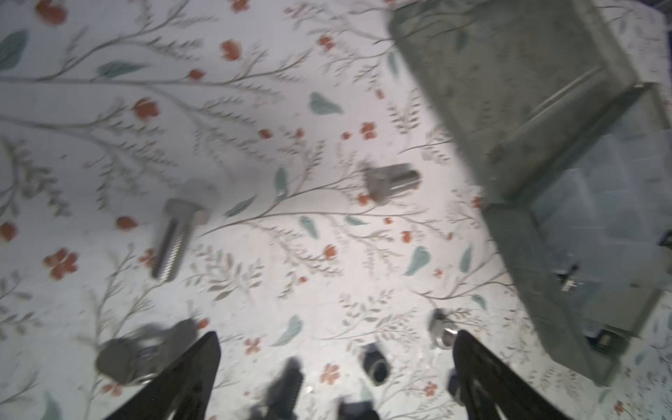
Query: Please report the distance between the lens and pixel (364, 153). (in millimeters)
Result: 217mm
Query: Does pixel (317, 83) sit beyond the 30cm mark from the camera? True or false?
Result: False
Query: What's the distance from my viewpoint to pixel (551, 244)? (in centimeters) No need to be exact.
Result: 27cm
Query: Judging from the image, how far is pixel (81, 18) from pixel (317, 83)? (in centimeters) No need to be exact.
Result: 16cm
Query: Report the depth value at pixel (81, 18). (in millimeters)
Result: 156mm
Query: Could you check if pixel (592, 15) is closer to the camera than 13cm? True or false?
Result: False
